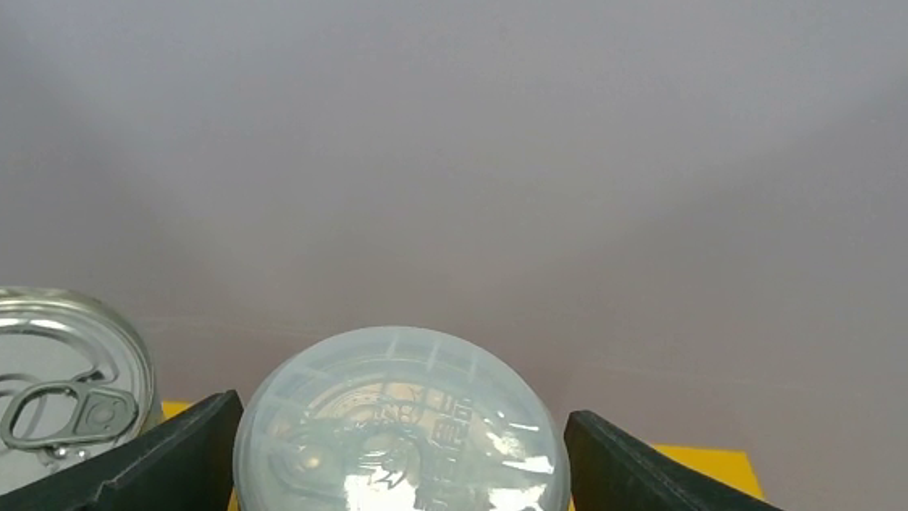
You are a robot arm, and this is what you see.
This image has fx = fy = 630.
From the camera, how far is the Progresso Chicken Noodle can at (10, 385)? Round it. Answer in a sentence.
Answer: The Progresso Chicken Noodle can at (10, 385) is at a depth of 16 centimetres.
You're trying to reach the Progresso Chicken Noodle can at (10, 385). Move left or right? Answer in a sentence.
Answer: The Progresso Chicken Noodle can at (10, 385) lies to the gripper's left.
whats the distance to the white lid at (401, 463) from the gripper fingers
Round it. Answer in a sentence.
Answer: The separation between the fingertips and the white lid at (401, 463) measures 3 centimetres.
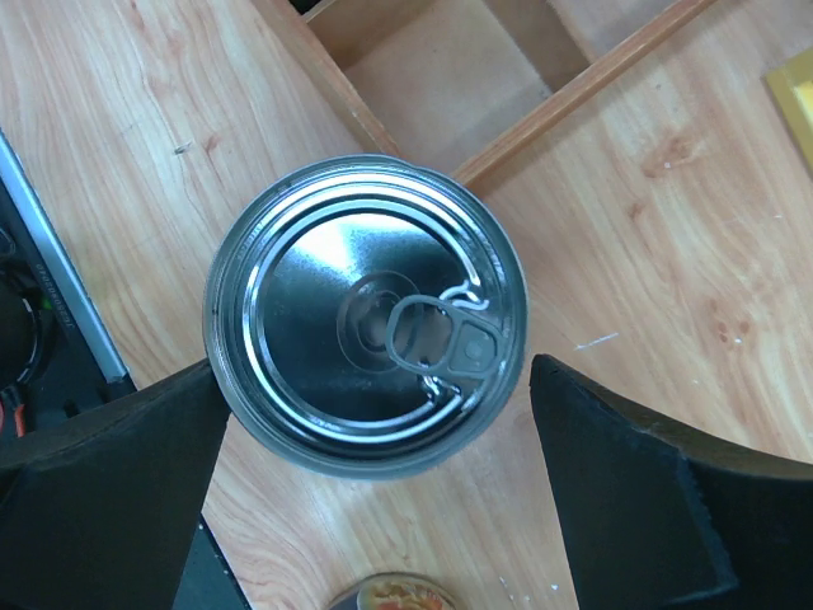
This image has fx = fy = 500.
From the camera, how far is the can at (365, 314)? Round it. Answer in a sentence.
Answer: The can at (365, 314) is at a depth of 13 centimetres.
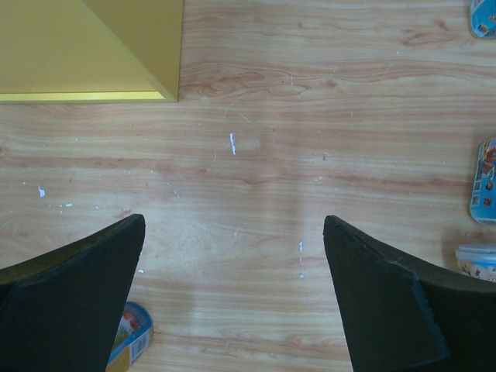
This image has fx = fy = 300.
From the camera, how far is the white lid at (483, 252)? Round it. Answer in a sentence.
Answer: The white lid at (483, 252) is at a depth of 28 centimetres.
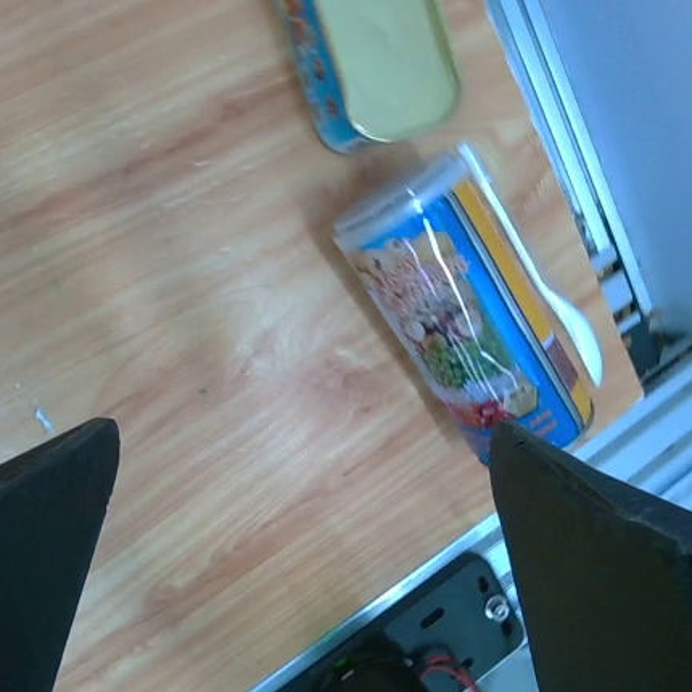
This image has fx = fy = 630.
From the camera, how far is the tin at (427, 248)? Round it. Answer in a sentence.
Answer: The tin at (427, 248) is at a depth of 26 centimetres.
